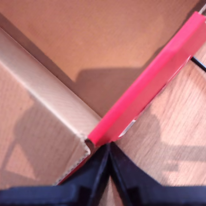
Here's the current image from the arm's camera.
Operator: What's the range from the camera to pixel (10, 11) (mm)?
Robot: Estimated at 268 mm.
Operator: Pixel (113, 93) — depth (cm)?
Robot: 21.4 cm from the camera.
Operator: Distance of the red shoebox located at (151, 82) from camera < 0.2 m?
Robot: Yep
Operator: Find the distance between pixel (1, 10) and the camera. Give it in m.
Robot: Roughly 0.273 m.
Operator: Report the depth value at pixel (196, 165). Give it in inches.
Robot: Its depth is about 7.2 in.
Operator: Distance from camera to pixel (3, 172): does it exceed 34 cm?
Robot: Nope
